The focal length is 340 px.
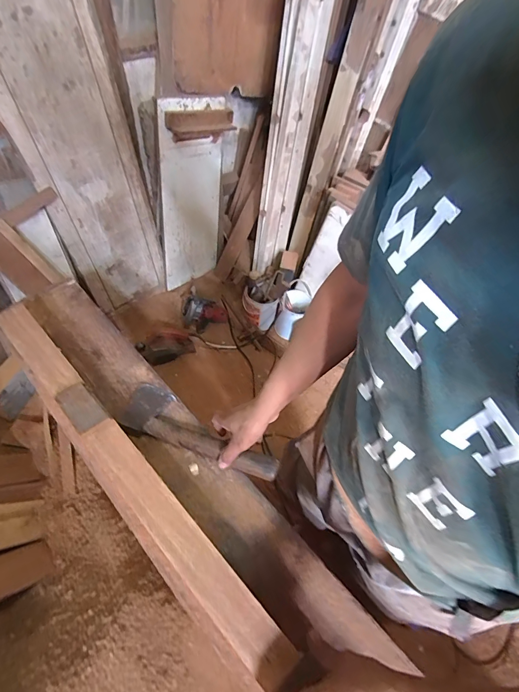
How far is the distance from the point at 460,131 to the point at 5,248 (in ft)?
4.712

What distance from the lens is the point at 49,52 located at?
103.9 cm

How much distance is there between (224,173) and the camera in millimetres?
1976

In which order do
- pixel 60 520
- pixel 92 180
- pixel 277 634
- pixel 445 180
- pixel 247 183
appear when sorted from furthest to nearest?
1. pixel 247 183
2. pixel 92 180
3. pixel 60 520
4. pixel 277 634
5. pixel 445 180

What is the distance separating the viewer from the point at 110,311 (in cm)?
172.3

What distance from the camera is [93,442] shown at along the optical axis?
0.539 meters

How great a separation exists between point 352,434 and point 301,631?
352mm

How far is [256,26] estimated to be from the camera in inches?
55.65

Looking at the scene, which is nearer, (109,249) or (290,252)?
(109,249)

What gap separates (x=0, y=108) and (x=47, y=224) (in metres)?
0.359

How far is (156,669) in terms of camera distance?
0.655m

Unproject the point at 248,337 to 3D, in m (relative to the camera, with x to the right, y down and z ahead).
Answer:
(-0.057, -0.042, 1.739)

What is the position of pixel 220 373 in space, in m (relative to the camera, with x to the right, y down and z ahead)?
(-0.190, 0.134, 1.655)

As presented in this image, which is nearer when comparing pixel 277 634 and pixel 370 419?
pixel 370 419

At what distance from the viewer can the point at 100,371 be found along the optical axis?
73.2cm

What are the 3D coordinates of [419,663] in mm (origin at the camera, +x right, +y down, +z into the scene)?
(498, 985, 1060)

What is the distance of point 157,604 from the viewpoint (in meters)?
0.707

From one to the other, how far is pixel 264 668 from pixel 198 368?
129.8cm

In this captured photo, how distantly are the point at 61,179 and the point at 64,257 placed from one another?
0.284m

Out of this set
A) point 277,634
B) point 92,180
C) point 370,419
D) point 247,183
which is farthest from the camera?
point 247,183

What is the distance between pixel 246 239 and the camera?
1.937 metres

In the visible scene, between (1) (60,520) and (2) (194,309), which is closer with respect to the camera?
(1) (60,520)

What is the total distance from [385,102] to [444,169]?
166.2 centimetres
